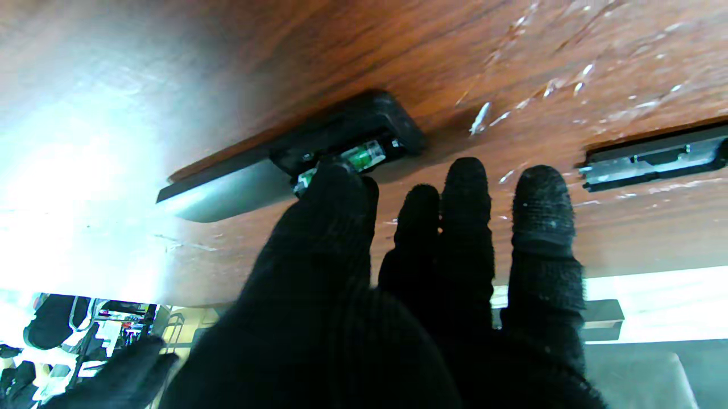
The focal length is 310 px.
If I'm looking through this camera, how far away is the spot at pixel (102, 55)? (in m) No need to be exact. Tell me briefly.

It's about 0.10 m away.

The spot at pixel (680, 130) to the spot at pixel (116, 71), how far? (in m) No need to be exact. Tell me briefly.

About 0.23 m apart.

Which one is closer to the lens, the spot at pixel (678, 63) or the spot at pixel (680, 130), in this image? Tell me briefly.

The spot at pixel (678, 63) is nearer.

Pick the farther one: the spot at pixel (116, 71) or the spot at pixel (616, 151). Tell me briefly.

The more distant is the spot at pixel (616, 151).

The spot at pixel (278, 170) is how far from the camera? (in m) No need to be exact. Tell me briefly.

Depth: 0.15 m.

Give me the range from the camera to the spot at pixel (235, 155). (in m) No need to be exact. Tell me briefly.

Close to 0.15 m.

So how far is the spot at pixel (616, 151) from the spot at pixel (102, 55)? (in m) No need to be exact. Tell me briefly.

It's about 0.21 m.

